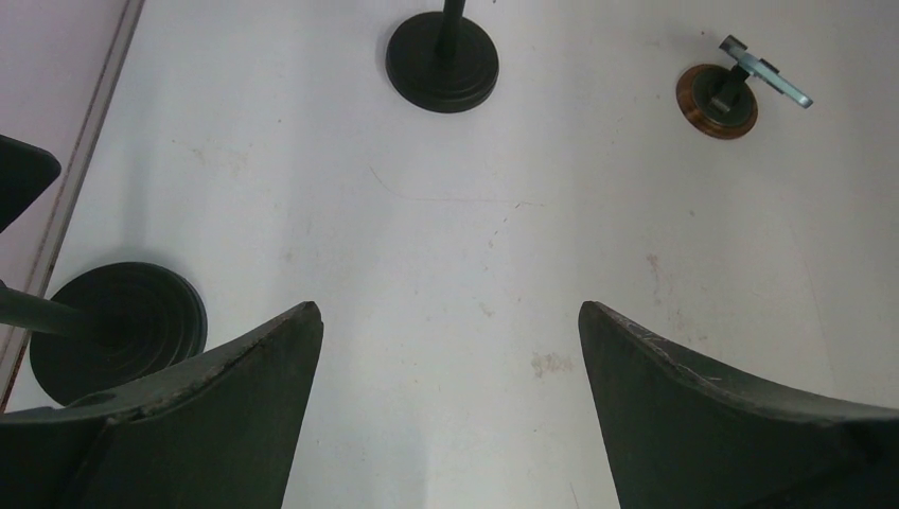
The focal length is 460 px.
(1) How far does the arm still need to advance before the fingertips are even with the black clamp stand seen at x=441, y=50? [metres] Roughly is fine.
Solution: 0.35 m
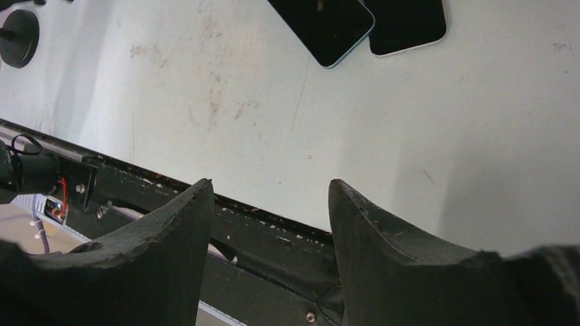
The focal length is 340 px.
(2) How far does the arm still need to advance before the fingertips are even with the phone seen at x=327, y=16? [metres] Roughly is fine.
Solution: 0.25 m
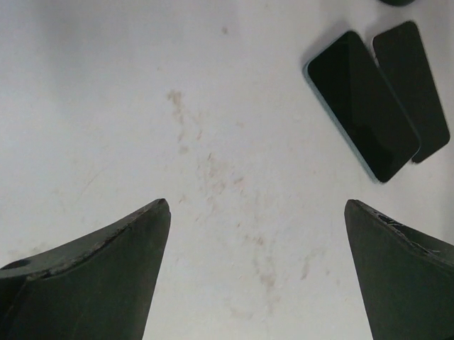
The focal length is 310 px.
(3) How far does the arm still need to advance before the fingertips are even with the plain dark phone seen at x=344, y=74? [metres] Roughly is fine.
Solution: 0.17 m
